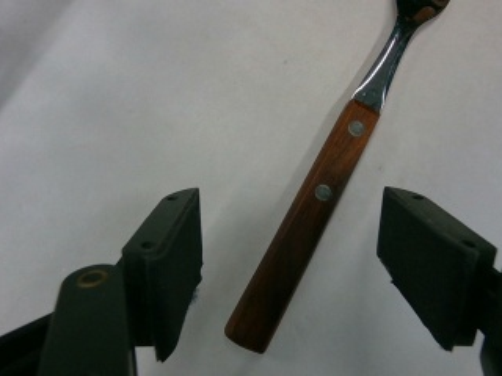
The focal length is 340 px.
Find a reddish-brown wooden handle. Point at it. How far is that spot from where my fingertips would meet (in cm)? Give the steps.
Where the fingertips would meet: pixel (294, 207), depth ≈ 11.2 cm
Reddish-brown wooden handle: pixel (259, 309), depth ≈ 12.0 cm
Ahead = object depth − fingertip depth = 12.0 − 11.2 = 0.8 cm
Right of the fingertips ≈ -1.1 cm
Down from the fingertips ≈ 3.7 cm
Distance = √(ahead² + right² + down²) = √(0.8² + (-1.1)² + 3.7²) = 3.9 cm
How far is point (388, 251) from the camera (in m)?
0.10
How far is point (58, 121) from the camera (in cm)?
12.9
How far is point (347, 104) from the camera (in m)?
0.13
